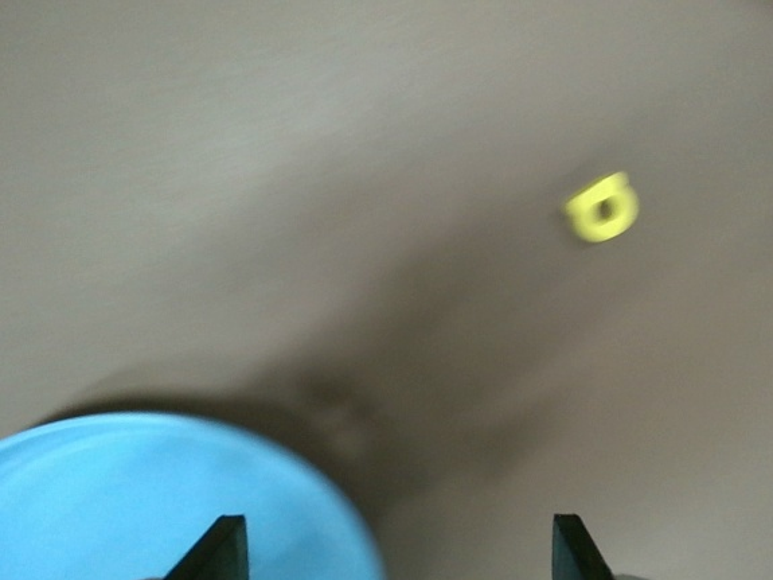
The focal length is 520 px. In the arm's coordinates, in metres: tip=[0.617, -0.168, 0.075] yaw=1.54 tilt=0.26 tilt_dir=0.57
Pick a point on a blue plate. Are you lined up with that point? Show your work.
Blue plate: at (109, 497)
Going straight down, the gripper lands at: (384, 410)
Offset right in the picture ≈ -0.120 m
Offset up in the picture ≈ -0.025 m
Picture right, in the arm's axes = (cos(yaw), sin(yaw)) = (cos(1.54), sin(1.54)) = (0.031, 1.000)
Picture up, in the arm's axes = (-sin(yaw), cos(yaw)) = (-1.000, 0.031)
Move = offset right × picture right + offset up × picture up = -0.120 × (0.031, 1.000) + (-0.025) × (-1.000, 0.031) = (0.021, -0.121) m
New position = tip + move = (0.617, -0.168) + (0.021, -0.121) = (0.638, -0.289) m
Length of the move = √(0.021² + (-0.121)²) = 0.123 m
Lined up (within 0.02 m)? 0.123 ≥ 0.02, so no
